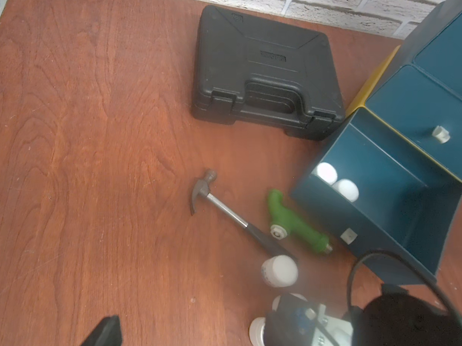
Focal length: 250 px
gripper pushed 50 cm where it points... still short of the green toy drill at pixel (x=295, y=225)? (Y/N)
N

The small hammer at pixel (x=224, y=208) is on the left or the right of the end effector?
right

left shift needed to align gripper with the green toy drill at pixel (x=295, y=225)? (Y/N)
N

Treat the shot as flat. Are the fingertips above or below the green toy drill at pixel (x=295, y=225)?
below

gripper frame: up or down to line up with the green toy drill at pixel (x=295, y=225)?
down

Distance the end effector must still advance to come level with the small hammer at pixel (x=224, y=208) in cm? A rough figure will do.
roughly 23 cm

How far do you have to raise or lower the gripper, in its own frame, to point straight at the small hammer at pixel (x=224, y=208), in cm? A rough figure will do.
10 cm down

